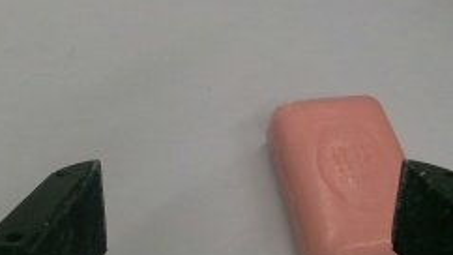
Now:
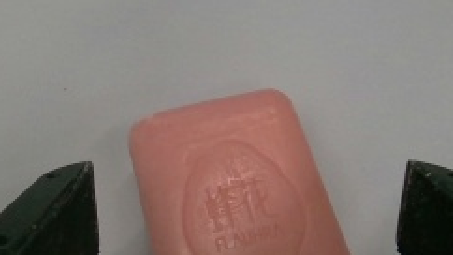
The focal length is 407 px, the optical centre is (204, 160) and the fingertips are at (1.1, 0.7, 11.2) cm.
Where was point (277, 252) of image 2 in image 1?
[380, 188]
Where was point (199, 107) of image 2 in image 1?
[322, 100]
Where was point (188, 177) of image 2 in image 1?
[319, 139]
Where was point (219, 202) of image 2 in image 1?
[341, 156]
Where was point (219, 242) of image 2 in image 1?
[343, 178]
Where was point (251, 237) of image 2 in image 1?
[363, 177]
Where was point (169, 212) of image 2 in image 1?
[308, 159]
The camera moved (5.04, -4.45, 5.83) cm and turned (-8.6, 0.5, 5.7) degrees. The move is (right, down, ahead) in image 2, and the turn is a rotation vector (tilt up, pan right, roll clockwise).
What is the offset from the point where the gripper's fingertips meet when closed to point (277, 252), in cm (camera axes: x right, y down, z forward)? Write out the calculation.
In image 1: (380, 188)
Lens distortion: small
Without the rotation = (380, 188) rotated by (8.6, -0.5, -5.7) degrees = (375, 109)
Shift in y = 109 - 252 = -143 px
Pixels from centre = 109 - 160 = -51 px
Depth = (focal length * move down - pixels from centre * move ahead) / shift = (407 * (-4.45) - (-51) * 5.83) / (-143) = (-1811.15 - (-297.33)) / (-143) = -1513.82 / (-143) = 10.6 cm
Right of the camera = (x - centre x) * depth / focal length = (277 - 204) * 10.6 / 407 = 1.9 cm
Down from the camera = (y - centre y) * depth / focal length = (252 - 160) * 10.6 / 407 = 2.4 cm
Offset = (right, down, depth) - fingertips = (1.9, 2.4, 10.6) - (1.1, 0.7, 11.2) = (0.8, 1.7, -0.6) cm
Between the fingers? maybe
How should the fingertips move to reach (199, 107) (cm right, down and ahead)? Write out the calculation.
In image 1: (322, 100)
Lens distortion: small
Without the rotation = (322, 100) rotated by (8.6, -0.5, -5.7) degrees = (313, 24)
Shift in x = 313 - 199 = 114 px
Pixels from centre = 313 - 204 = 109 px
Depth = (focal length * move right - pixels from centre * move ahead) / shift = (407 * 5.04 - 109 * 5.83) / 114 = (2051.28 - 635.47) / 114 = 1415.81 / 114 = 12.4 cm
Right of the camera = (x - centre x) * depth / focal length = (199 - 204) * 12.4 / 407 = -0.2 cm
Down from the camera = (y - centre y) * depth / focal length = (107 - 160) * 12.4 / 407 = -1.6 cm
Offset = (right, down, depth) - fingertips = (-0.2, -1.6, 12.4) - (1.1, 0.7, 11.2) = (-1.3, -2.3, 1.2) cm
Between the fingers? no
